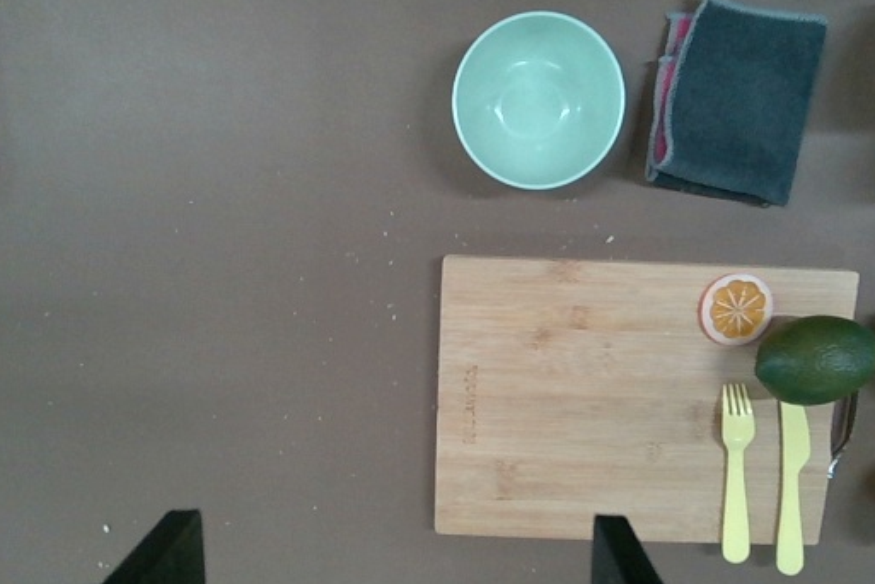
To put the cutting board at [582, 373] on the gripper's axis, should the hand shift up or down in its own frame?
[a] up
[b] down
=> b
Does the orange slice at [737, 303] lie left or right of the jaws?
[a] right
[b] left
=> a
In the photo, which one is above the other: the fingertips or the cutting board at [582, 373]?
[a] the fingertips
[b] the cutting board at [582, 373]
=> b
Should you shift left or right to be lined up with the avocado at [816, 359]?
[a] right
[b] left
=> a
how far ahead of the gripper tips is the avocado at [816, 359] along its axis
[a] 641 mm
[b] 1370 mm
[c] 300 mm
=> c
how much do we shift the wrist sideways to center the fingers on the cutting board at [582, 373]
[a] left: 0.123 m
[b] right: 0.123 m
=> b
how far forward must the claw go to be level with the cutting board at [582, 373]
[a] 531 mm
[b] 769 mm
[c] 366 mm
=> c
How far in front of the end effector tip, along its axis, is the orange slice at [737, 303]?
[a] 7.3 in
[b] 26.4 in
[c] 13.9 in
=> c
